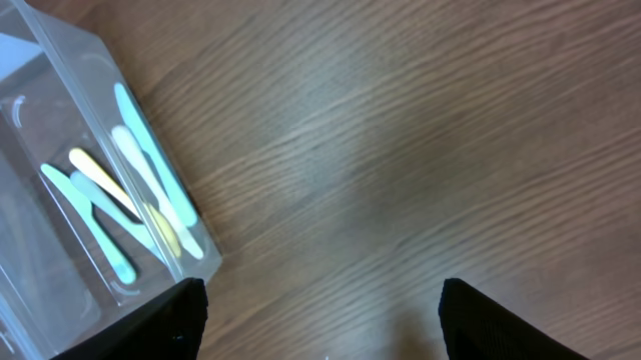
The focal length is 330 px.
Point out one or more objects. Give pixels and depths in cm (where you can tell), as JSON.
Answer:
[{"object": "wood-grain desk", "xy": [421, 130], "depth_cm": 33.3}, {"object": "clear plastic container", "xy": [205, 249]}]

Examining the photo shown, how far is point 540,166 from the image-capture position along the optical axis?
326mm

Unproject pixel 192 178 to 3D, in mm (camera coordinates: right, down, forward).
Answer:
(-143, 0, 373)

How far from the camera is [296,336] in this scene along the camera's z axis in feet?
1.287

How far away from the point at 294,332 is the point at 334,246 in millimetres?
122

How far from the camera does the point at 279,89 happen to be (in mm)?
344

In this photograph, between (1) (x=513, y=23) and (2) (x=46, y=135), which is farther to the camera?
(2) (x=46, y=135)

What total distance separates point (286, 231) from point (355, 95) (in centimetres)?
16.7

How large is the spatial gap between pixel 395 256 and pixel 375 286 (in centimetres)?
4.3

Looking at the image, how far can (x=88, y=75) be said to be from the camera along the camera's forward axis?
0.306 m

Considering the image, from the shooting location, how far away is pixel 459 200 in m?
0.341

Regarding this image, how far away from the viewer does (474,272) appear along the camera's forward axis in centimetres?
35.3

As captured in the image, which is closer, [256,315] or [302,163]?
[302,163]

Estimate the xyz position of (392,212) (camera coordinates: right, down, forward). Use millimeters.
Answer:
(81, 37, 352)

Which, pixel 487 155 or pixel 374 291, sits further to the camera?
pixel 374 291

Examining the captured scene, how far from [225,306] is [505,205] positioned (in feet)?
1.114

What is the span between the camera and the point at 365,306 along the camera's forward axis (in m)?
0.375

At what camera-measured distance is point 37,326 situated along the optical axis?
331 millimetres
